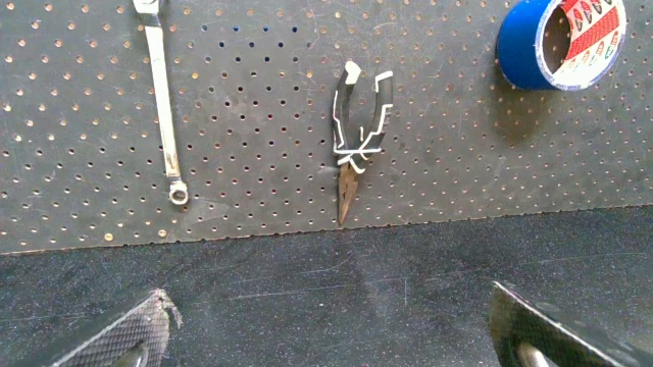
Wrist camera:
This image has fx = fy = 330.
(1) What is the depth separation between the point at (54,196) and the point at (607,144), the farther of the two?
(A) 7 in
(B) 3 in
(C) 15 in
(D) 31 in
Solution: B
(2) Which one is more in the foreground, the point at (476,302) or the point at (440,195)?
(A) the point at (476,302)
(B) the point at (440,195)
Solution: A
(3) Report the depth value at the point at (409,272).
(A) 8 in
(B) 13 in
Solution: B
